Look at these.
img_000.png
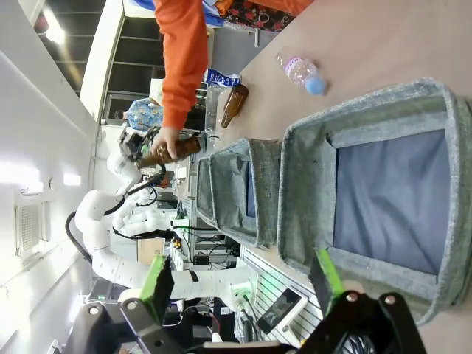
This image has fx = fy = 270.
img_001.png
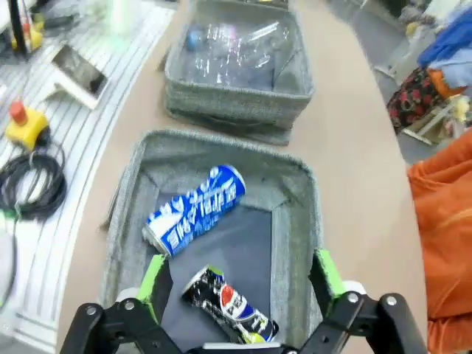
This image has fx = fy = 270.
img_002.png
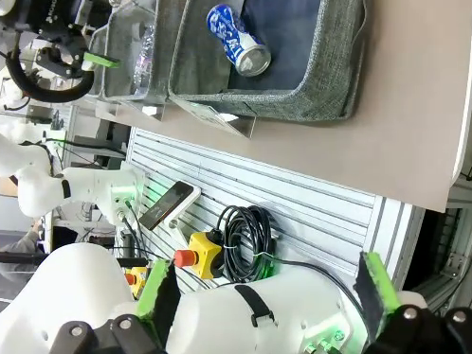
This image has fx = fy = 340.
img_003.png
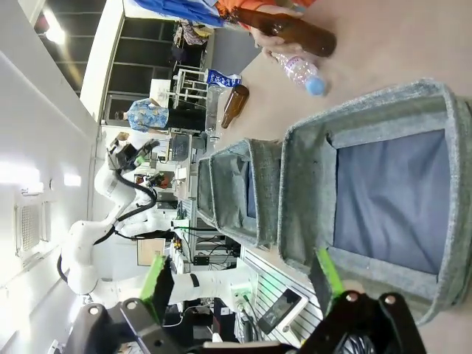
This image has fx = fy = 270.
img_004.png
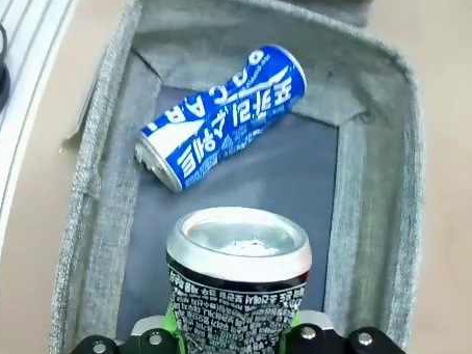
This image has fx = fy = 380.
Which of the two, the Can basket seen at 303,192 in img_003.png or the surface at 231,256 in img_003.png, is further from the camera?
The surface at 231,256 in img_003.png.
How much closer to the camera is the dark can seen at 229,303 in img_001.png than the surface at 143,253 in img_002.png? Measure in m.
0.79 meters.
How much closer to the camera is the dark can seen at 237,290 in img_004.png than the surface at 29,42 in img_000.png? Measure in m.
1.96 meters.
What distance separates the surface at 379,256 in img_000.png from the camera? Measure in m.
~0.31 meters.
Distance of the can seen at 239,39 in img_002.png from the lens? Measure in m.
~0.44 meters.
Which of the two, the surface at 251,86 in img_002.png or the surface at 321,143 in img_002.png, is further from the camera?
The surface at 251,86 in img_002.png.
